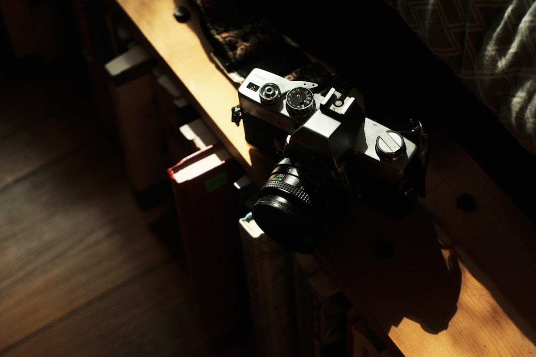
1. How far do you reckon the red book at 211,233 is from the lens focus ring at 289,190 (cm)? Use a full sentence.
Measured point to point, the red book at 211,233 and the lens focus ring at 289,190 are 18.9 cm apart.
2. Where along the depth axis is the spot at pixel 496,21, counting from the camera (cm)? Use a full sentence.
The picture puts the spot at pixel 496,21 at a depth of 67.4 cm.
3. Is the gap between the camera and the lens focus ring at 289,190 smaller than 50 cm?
nope
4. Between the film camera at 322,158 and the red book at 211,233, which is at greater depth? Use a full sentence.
Looking at the film camera at 322,158 and the red book at 211,233, the one further back is the red book.
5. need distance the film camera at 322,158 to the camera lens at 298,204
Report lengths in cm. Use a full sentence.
distance from the film camera at 322,158 to the camera lens at 298,204 is roughly 3.8 cm
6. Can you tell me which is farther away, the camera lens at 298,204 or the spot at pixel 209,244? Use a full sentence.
Between the camera lens at 298,204 and the spot at pixel 209,244, the more distant from the lens is the spot at pixel 209,244.
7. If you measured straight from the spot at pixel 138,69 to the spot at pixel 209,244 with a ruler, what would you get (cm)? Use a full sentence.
A string stretched from the spot at pixel 138,69 to the spot at pixel 209,244 would measure 17.6 cm.
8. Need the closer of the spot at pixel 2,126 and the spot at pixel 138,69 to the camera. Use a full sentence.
Between the spot at pixel 2,126 and the spot at pixel 138,69, the one more in the foreground is the spot at pixel 138,69.
